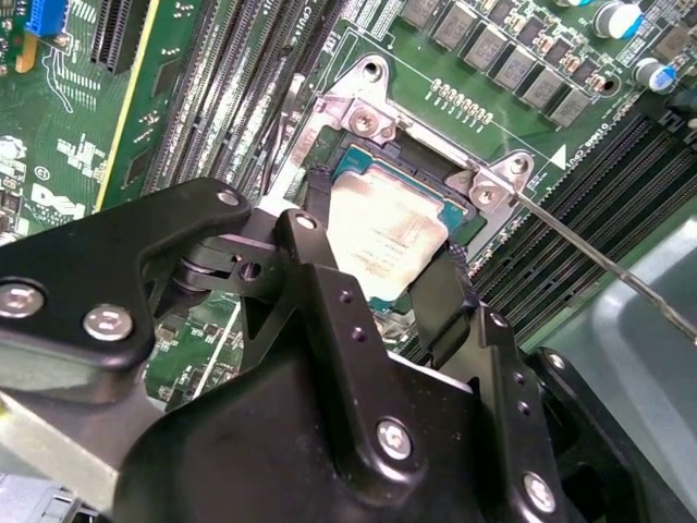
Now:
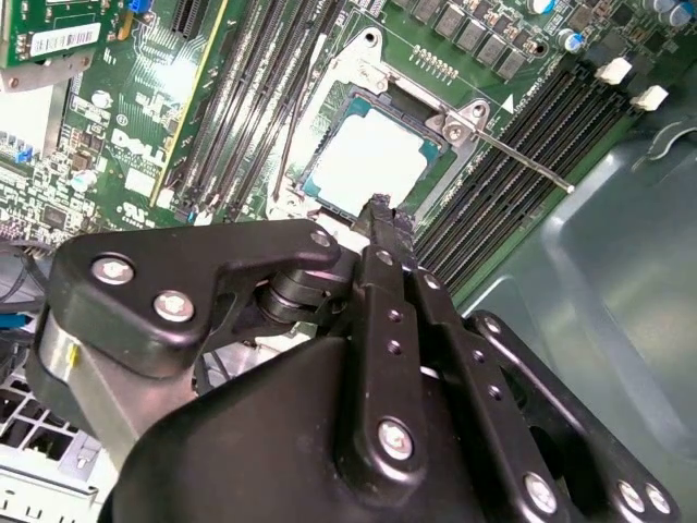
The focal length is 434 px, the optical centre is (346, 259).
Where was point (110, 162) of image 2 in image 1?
[33, 224]
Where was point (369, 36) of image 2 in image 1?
[371, 67]
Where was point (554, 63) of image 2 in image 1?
[627, 105]
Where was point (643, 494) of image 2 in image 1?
out of view
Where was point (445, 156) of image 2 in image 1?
[472, 222]
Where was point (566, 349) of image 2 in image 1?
hidden
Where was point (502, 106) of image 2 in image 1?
[551, 159]
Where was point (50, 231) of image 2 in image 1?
out of view
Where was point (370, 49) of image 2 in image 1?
[372, 84]
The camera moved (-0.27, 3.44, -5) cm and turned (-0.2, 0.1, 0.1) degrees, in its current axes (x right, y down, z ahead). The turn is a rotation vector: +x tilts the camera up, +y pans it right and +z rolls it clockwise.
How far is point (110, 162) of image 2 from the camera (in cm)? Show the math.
Same point in image 1: (33, 224)
Lens distortion: small
With the camera's turn undone = (33, 224) rotated by (0.2, -0.1, -0.1) degrees = (32, 223)
Disparity in x = 32 - 110 = -78 px
Pixels from centre = 32 - 346 = -314 px
Depth = (focal length · move right - pixels from centre · move ahead) / disparity = (434 · (-0.27) - (-314) · (-5)) / (-78) = (-117.18 - 1570) / (-78) = -1687.18 / (-78) = 21.6 cm
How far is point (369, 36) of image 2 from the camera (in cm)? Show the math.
Same point in image 1: (371, 67)
Lens distortion: small
With the camera's turn undone = (371, 67) rotated by (0.2, -0.1, -0.1) degrees = (370, 65)
Disparity in y = 65 - 36 = 29 px
Pixels from centre = 65 - 259 = -194 px
Depth = (focal length · move down - pixels from centre · move ahead) / disparity = (434 · 3.44 - (-194) · (-5)) / 29 = (1492.96 - 970) / 29 = 522.96 / 29 = 18.0 cm
